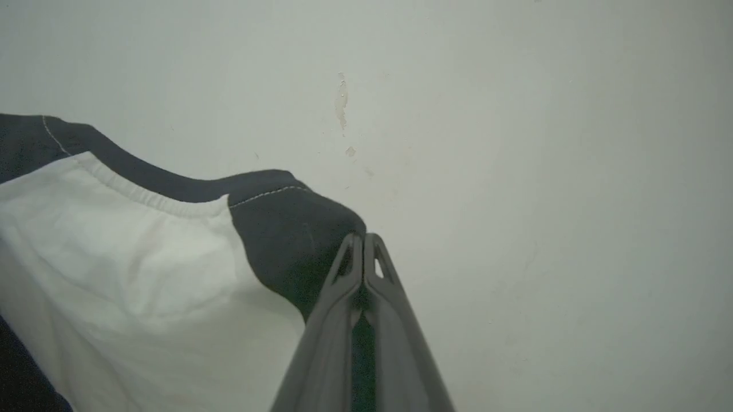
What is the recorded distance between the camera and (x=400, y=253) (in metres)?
0.451

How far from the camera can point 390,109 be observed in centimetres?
41.0

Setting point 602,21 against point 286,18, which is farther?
point 286,18

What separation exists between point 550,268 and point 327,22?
19.05 inches

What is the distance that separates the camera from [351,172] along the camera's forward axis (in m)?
0.443

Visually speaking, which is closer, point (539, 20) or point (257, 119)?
point (539, 20)

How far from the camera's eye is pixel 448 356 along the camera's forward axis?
469 millimetres

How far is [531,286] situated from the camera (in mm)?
415

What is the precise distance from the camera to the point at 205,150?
48.9 centimetres

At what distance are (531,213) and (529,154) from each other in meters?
0.083

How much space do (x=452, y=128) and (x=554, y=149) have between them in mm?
138

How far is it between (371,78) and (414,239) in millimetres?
250

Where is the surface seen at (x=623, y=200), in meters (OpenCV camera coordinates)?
(0.347, -0.006, 0.368)

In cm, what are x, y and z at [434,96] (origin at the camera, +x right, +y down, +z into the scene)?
(9.7, -15.2, 39.4)

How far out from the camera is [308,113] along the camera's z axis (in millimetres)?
440

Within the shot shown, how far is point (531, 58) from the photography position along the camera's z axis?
1.183 ft

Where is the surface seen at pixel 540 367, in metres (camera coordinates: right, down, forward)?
(0.279, 0.258, 0.437)

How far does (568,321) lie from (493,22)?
1.440 ft

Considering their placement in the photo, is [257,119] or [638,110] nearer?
[638,110]

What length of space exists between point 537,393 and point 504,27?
0.557 meters

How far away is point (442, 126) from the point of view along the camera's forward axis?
400 mm
